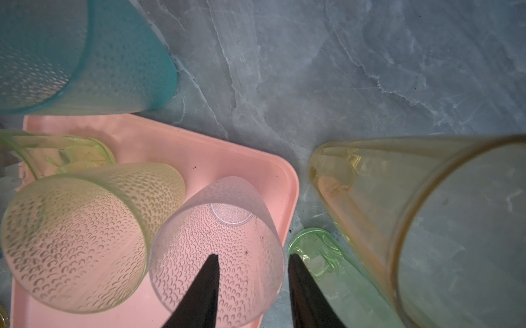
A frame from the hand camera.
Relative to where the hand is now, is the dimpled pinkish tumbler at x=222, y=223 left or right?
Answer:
left
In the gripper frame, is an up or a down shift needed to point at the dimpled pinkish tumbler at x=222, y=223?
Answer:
down
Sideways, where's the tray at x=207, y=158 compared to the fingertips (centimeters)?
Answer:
left: 5.4
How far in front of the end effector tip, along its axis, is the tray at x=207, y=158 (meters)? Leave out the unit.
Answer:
0.110
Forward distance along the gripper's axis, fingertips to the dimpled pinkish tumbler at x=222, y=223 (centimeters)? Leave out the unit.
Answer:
8.1
